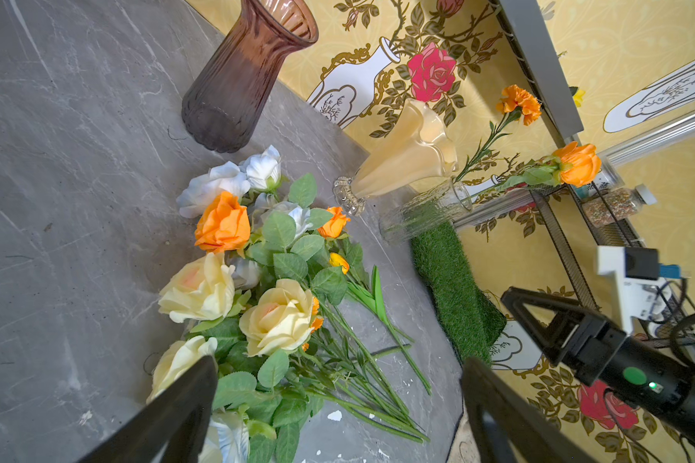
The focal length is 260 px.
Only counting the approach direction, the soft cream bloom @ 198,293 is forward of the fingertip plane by 0.13 meters.
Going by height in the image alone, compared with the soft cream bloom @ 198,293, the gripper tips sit lower.
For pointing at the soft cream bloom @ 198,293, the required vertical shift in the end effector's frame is down.
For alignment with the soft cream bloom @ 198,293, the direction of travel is left.
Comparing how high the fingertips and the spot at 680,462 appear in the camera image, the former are higher.
